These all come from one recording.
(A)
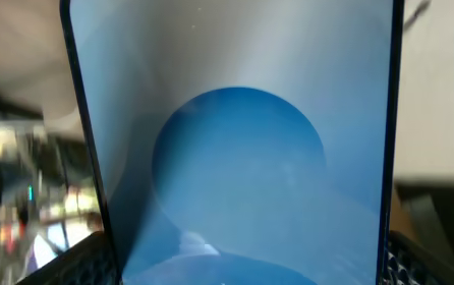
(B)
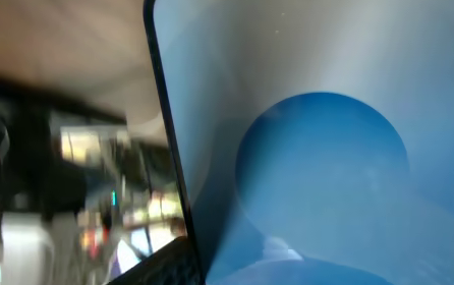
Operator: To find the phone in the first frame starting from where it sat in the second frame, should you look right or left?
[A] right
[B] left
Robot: B
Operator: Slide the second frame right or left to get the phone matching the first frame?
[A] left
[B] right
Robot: A
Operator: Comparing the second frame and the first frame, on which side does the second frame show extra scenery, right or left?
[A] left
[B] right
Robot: A
